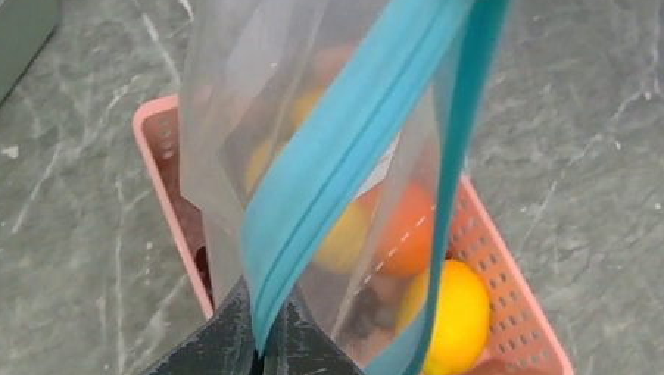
**Question:** Which is closer: the spot at 548,224, the spot at 498,361?
**Answer:** spot at 498,361

**Question:** Depth to the spot at 516,25, please. Measure in cm. A rough figure will do. Just the number.
**Answer:** 65

**Question:** Is the spot at 569,116 nearer the camera than the spot at 142,291, or is it the reverse?
**Answer:** spot at 142,291

